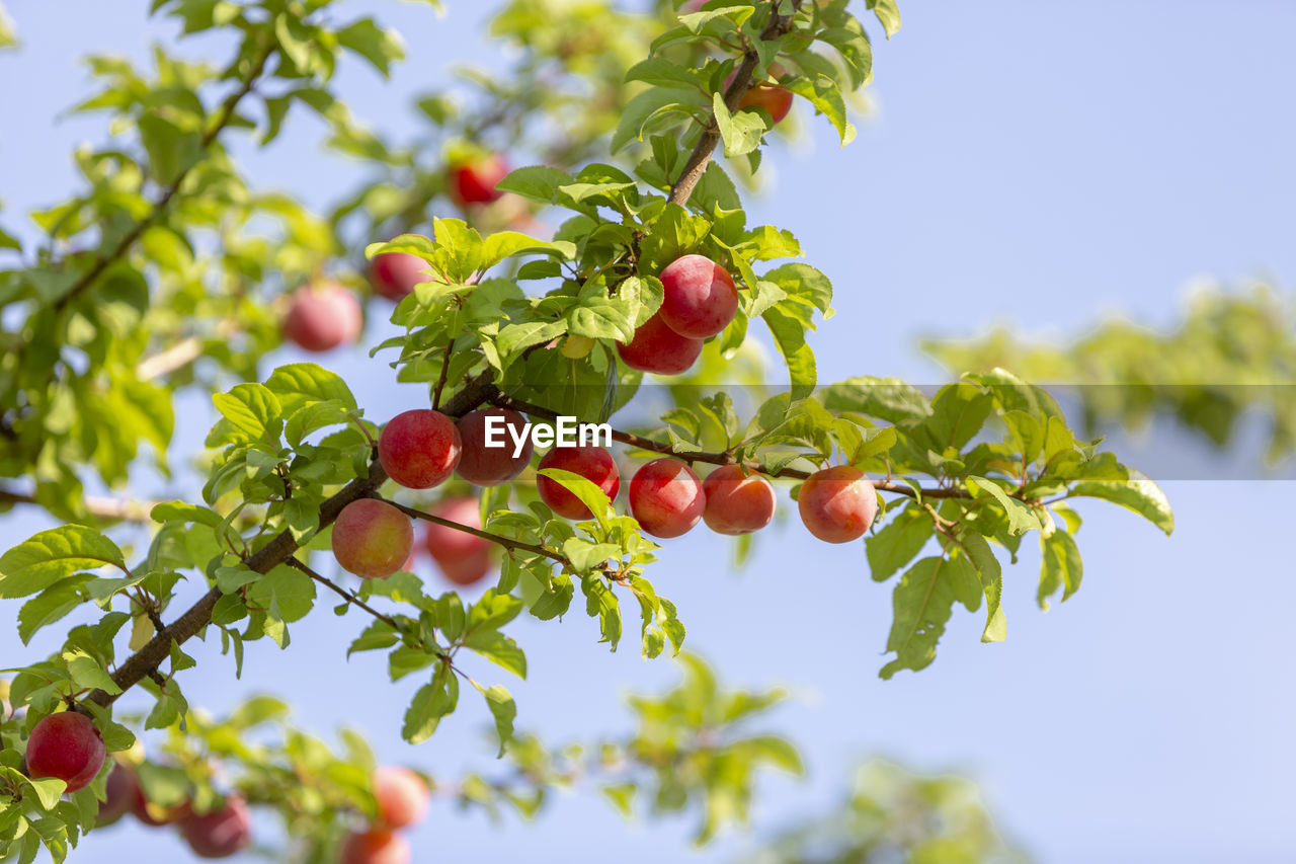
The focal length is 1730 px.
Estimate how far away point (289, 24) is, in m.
0.79
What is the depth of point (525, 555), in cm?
56.7
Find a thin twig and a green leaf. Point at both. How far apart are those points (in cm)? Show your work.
Thin twig: pixel (720, 456), depth ≈ 58.9 cm
Green leaf: pixel (919, 615), depth ≈ 61.0 cm
Gap across the image ≈ 9.1 cm
Depth gap = 61.0 − 58.9 = 2.1 cm
Total distance = √(gap across the image² + depth gap²) = √(9.1² + 2.1²) = 9.3 cm
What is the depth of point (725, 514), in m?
0.59
